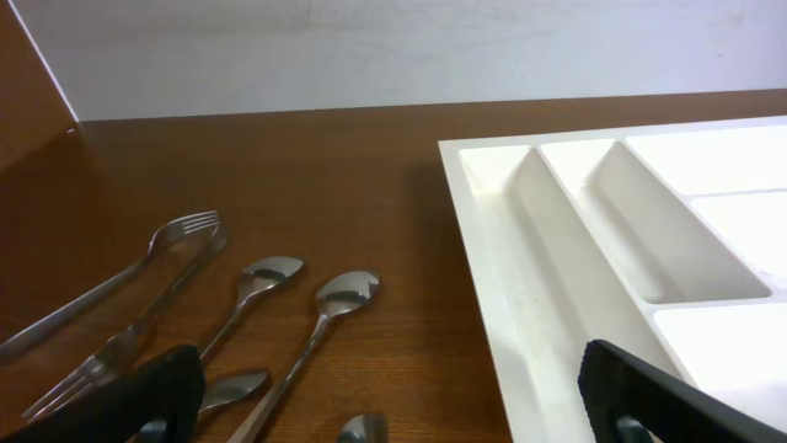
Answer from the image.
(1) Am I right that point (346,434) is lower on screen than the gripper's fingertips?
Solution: yes
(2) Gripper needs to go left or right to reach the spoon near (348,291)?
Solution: left
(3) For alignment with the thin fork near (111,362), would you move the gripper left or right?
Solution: left
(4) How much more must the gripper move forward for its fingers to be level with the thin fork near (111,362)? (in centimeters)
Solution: 14 cm
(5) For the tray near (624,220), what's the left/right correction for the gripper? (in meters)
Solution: right 0.21 m
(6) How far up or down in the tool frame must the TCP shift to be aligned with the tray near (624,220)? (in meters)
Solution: down 0.09 m
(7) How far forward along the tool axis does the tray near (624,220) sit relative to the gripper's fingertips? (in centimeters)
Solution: 26 cm
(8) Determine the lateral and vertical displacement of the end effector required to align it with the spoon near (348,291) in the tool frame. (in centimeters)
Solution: left 4 cm, down 12 cm
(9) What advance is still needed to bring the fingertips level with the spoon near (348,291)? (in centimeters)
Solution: 19 cm
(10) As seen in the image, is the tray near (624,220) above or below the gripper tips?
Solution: above
